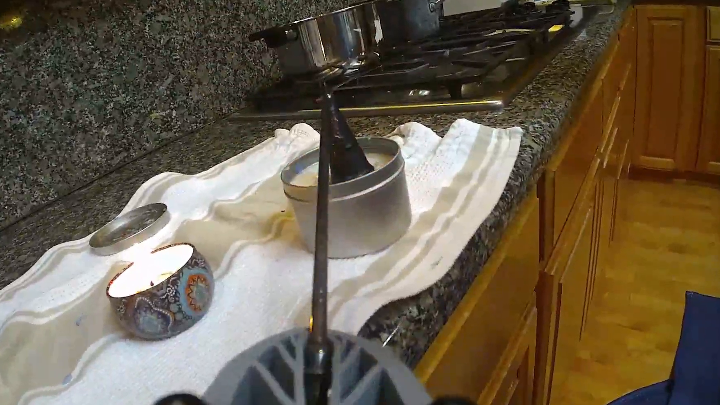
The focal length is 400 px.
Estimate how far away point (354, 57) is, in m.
0.679
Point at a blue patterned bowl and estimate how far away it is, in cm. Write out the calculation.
Position in the image: (161, 294)
Edges: (118, 320), (209, 267)
Apparent span = √((209 − 118)² + (320 − 267)²) = 105 px
Physical span ≈ 5.8 cm
Depth = focal length × physical span / apparent span = 400 × 5.8 / 105 = 22.1 cm
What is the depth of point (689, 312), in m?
1.003
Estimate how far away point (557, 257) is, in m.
0.547
